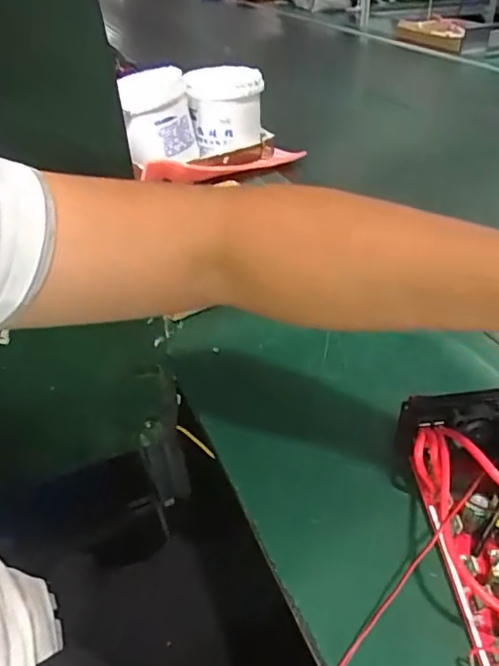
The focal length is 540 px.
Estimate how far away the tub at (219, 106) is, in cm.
86.4
